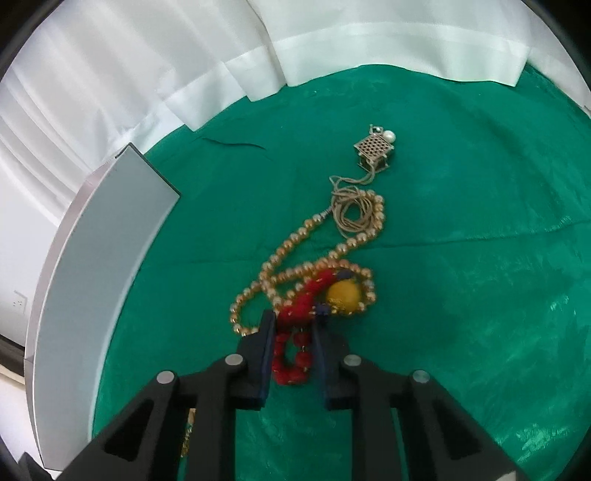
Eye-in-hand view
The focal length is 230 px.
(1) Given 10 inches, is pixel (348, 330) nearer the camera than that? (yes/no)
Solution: yes
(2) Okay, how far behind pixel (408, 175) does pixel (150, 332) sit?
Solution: approximately 1.1 inches
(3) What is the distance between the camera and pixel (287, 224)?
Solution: approximately 6.5 inches
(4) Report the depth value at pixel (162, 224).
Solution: approximately 9.5 inches
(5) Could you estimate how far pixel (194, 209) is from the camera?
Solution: approximately 8.9 inches
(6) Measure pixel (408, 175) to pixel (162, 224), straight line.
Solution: approximately 10.4 inches
